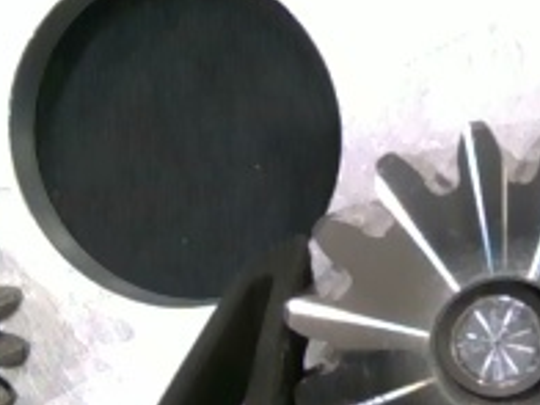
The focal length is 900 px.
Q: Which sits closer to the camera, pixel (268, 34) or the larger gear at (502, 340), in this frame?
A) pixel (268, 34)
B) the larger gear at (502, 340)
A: B)
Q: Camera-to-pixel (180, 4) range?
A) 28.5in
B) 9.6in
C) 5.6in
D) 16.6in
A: C)
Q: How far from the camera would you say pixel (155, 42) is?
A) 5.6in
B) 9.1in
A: A)
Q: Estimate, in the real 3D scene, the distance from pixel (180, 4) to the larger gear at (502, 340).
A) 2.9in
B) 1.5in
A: A)
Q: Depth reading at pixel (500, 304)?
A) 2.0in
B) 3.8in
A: B)
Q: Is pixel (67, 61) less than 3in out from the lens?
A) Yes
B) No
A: B)
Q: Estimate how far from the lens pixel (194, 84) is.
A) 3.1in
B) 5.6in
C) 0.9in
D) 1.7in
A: B)
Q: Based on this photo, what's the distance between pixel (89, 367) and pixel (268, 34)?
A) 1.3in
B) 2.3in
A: B)
